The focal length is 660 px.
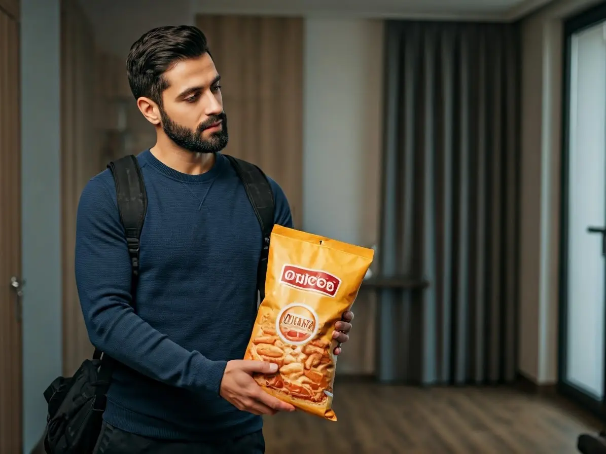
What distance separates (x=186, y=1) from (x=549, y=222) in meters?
2.83

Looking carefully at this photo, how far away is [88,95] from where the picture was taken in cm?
409

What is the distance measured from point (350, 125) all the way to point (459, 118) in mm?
797

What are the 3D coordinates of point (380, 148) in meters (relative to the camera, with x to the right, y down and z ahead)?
(0.58, -0.59, 4.92)

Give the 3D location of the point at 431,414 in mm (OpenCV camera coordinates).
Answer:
(797, 1159, 4061)

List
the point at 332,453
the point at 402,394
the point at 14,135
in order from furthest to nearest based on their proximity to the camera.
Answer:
the point at 402,394, the point at 332,453, the point at 14,135

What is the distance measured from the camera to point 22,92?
3.05 m

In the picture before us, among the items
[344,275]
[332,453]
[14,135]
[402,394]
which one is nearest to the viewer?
[344,275]

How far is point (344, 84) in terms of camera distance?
4.91m

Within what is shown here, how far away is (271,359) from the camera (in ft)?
4.08

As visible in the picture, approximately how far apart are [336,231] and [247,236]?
357 centimetres

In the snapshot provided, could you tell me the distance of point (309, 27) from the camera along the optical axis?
4.84 m

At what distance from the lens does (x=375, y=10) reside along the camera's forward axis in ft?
15.3

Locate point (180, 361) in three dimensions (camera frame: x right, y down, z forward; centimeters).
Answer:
(-23, 25, 121)

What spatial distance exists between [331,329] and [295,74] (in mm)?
3712

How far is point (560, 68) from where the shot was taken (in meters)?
4.43

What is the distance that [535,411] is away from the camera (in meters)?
4.09

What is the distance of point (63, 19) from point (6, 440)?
2213mm

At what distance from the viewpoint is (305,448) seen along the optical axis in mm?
3451

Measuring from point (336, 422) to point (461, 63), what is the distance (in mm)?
2663

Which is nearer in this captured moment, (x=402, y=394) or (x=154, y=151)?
(x=154, y=151)

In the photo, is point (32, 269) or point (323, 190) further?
point (323, 190)

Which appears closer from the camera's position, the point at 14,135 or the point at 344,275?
the point at 344,275
